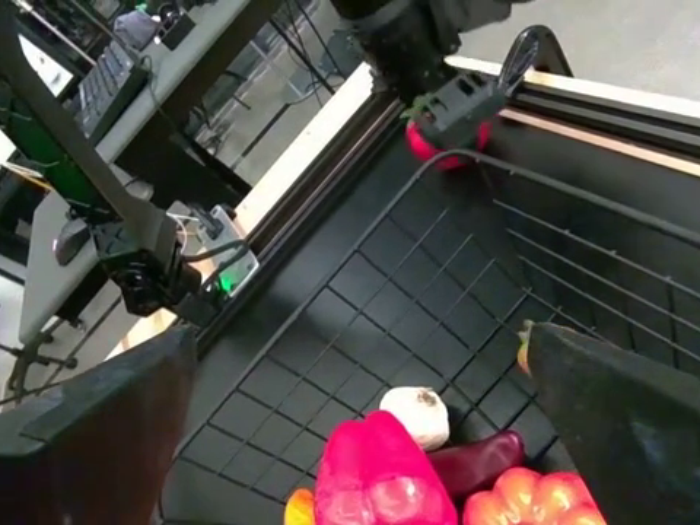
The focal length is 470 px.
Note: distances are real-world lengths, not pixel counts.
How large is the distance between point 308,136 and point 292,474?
44.7 centimetres

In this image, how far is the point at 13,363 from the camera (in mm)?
2951

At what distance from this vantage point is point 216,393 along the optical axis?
1.657 ft

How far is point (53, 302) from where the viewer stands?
0.81 metres

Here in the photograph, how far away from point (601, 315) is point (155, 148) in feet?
2.27

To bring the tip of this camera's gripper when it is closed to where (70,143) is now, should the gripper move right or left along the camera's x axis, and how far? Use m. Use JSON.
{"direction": "left", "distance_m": 0.232}

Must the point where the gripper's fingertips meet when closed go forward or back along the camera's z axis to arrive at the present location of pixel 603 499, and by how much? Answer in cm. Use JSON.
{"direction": "back", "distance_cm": 2.3}

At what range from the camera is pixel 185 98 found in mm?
753

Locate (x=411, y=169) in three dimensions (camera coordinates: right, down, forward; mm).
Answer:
(63, -96, 495)

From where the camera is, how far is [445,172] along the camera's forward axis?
1.521 ft

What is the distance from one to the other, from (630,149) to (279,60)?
323.4 centimetres

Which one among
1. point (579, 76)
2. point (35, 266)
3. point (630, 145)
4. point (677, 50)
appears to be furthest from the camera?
point (579, 76)

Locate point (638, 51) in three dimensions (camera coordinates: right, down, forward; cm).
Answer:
(88.4, -64.9, 149.6)

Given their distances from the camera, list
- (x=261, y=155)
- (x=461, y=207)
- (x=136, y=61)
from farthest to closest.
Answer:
(x=261, y=155), (x=136, y=61), (x=461, y=207)

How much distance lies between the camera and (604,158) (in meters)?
0.36

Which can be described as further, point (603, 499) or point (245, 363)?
point (245, 363)

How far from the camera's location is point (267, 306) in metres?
0.53

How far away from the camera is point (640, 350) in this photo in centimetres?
28.7

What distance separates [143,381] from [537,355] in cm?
8.1

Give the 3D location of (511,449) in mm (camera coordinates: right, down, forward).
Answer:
(90, 105, 269)

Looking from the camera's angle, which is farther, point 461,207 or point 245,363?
point 245,363

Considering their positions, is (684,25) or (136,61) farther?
(684,25)

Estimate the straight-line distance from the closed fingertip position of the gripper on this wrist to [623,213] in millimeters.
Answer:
144

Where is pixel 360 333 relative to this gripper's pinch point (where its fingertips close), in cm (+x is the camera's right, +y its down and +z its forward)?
(0.4, 4.4, 31.5)

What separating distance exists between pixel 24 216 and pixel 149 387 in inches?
134.66

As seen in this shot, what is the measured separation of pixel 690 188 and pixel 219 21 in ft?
2.30

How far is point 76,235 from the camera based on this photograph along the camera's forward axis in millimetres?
831
